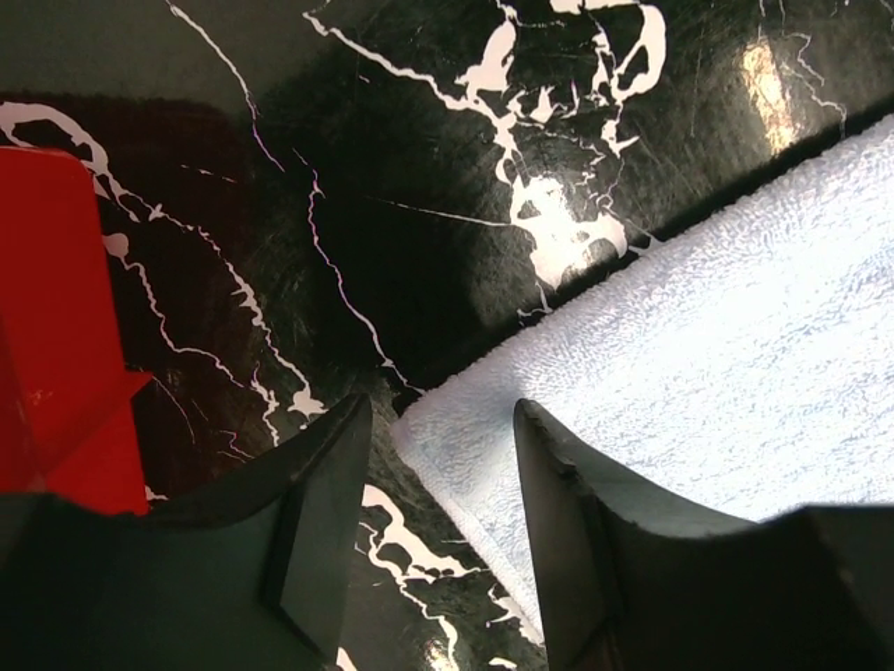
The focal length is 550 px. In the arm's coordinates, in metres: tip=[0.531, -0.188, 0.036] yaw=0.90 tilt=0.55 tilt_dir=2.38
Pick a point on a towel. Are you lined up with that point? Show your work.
Towel: pixel (724, 366)
Where the gripper would land: (440, 392)
Error right in the image ≈ 0.085 m
Error up in the image ≈ 0.007 m
Image right, in the arm's axes = (cos(yaw), sin(yaw)) = (cos(0.90), sin(0.90)) = (0.622, 0.783)
Image up, in the arm's axes = (-sin(yaw), cos(yaw)) = (-0.783, 0.622)
Move = error right × image right + error up × image up = 0.085 × (0.622, 0.783) + 0.007 × (-0.783, 0.622) = (0.047, 0.071) m
New position = tip + move = (0.531, -0.188) + (0.047, 0.071) = (0.578, -0.117) m
Length of the move = √(0.047² + 0.071²) = 0.085 m
Lined up (within 0.02 m)? 0.085 ≥ 0.02, so no
